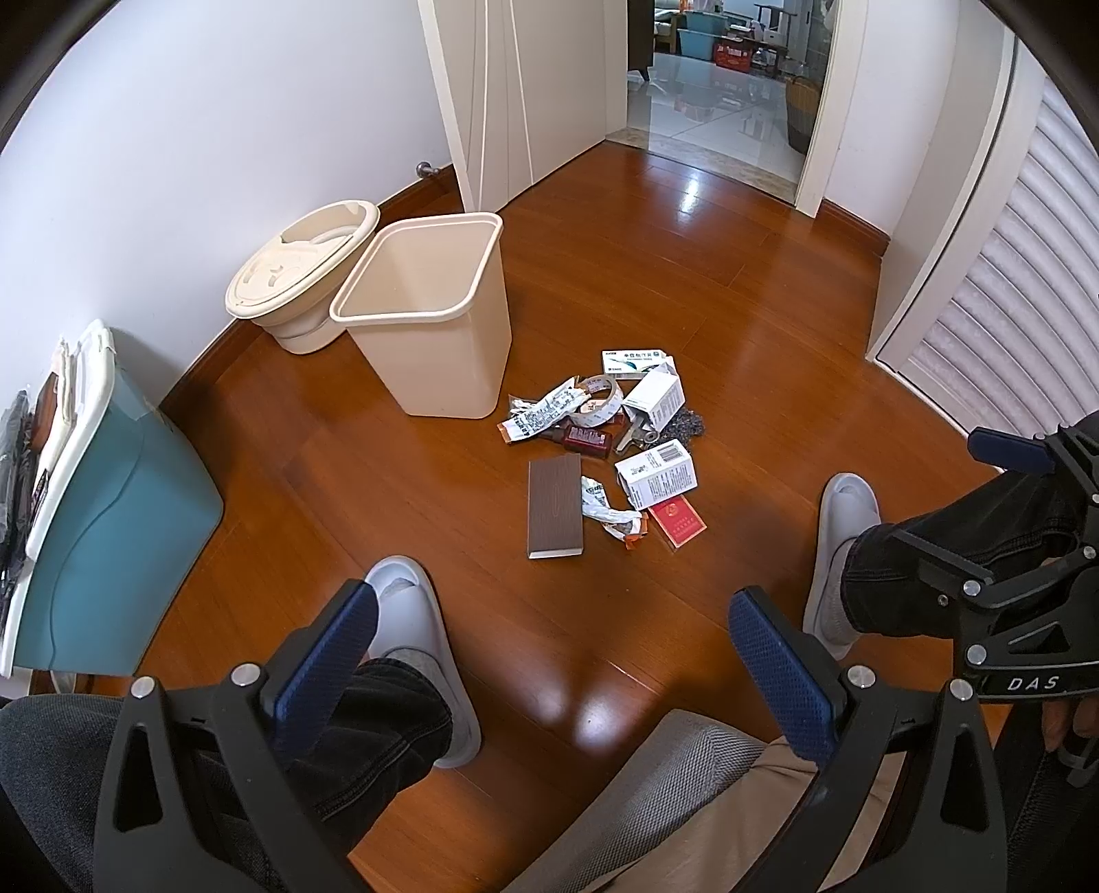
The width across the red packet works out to 6.0 centimeters.
